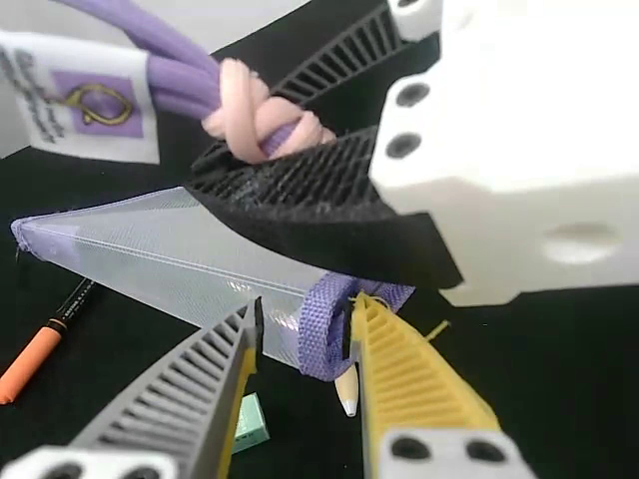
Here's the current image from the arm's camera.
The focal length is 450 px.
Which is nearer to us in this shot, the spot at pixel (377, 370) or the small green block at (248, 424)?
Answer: spot at pixel (377, 370)
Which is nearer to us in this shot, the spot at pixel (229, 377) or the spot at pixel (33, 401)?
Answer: spot at pixel (229, 377)
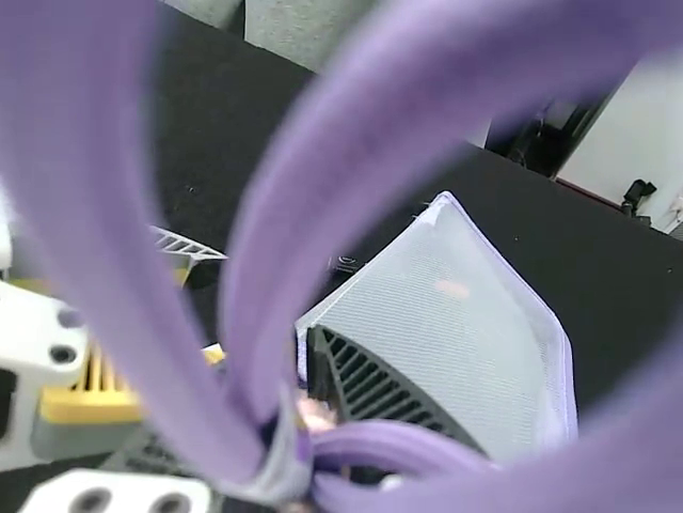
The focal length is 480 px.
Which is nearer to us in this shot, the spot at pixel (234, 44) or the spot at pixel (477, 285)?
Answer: spot at pixel (477, 285)
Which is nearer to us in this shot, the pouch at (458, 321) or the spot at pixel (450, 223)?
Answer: pouch at (458, 321)
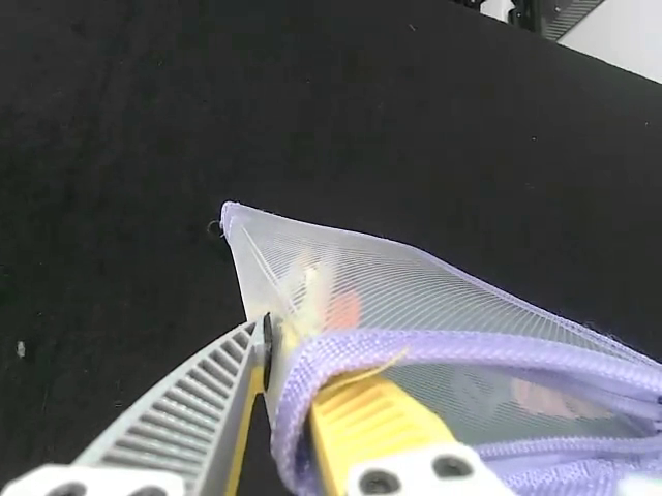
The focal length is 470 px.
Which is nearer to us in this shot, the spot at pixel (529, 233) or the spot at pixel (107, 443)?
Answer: spot at pixel (107, 443)
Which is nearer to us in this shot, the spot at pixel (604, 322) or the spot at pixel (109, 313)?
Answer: spot at pixel (109, 313)
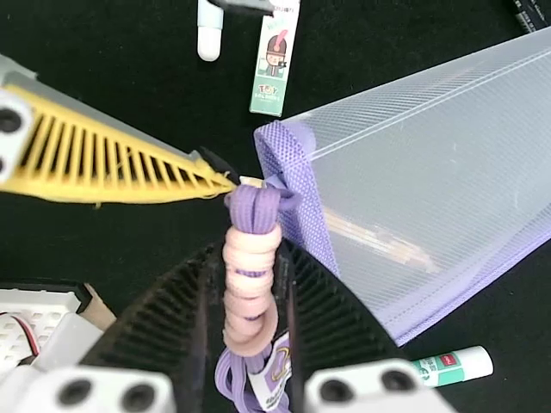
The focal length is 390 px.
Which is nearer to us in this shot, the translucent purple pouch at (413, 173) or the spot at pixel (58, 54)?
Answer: spot at pixel (58, 54)
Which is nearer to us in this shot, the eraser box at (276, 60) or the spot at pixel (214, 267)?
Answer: spot at pixel (214, 267)
